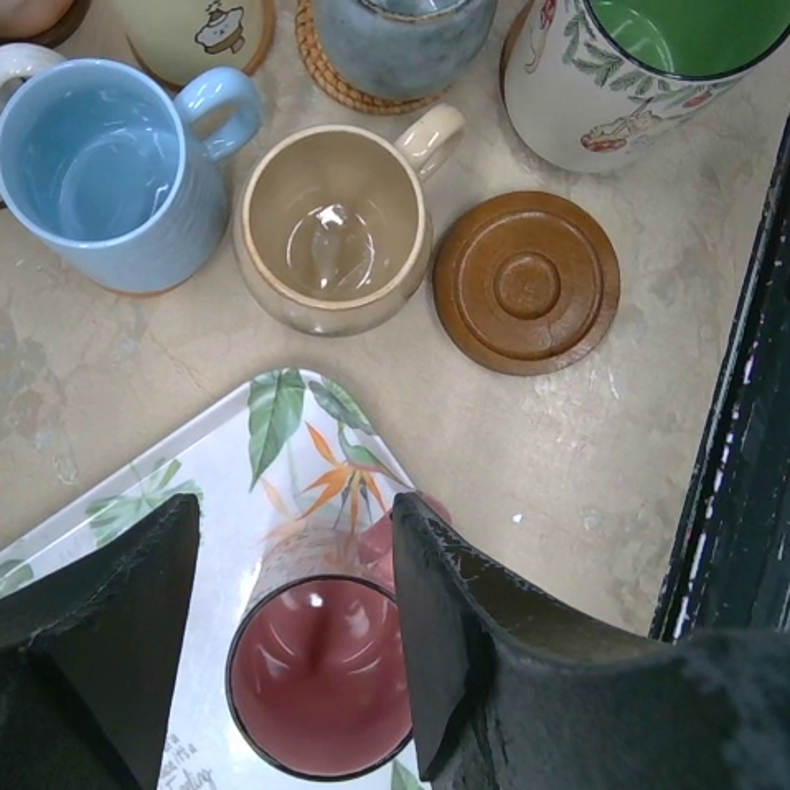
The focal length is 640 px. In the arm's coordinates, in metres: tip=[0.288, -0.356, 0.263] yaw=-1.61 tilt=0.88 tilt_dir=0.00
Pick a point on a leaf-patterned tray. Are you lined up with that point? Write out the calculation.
Leaf-patterned tray: pixel (286, 452)
Going straight down, the gripper lands at: (327, 460)
Offset right in the picture ≈ -0.025 m
Offset up in the picture ≈ 0.005 m
Picture right, in the arm's axes = (cos(yaw), sin(yaw)) = (cos(-1.61), sin(-1.61)) = (-0.039, -0.999)
Picture up, in the arm's axes = (-sin(yaw), cos(yaw)) = (0.999, -0.039)
Move = offset right × picture right + offset up × picture up = -0.025 × (-0.039, -0.999) + 0.005 × (0.999, -0.039) = (0.006, 0.025) m
Goal = tip + move = (0.288, -0.356) + (0.006, 0.025) = (0.294, -0.331) m
Distance to move = √(0.006² + 0.025²) = 0.026 m
Lined up (within 0.02 m)? 0.026 ≥ 0.02, so no
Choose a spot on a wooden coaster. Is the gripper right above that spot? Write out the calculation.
Wooden coaster: pixel (525, 276)
Going straight down, the gripper lands at: (327, 460)
Offset right in the picture ≈ 0.117 m
Offset up in the picture ≈ 0.111 m
Picture right, in the arm's axes = (cos(yaw), sin(yaw)) = (cos(-1.61), sin(-1.61)) = (-0.039, -0.999)
Picture up, in the arm's axes = (-sin(yaw), cos(yaw)) = (0.999, -0.039)
Move = offset right × picture right + offset up × picture up = 0.117 × (-0.039, -0.999) + 0.111 × (0.999, -0.039) = (0.106, -0.121) m
Goal = tip + move = (0.288, -0.356) + (0.106, -0.121) = (0.394, -0.477) m
Distance to move = √(0.106² + (-0.121)²) = 0.161 m
Lined up (within 0.02 m)? 0.161 ≥ 0.02, so no
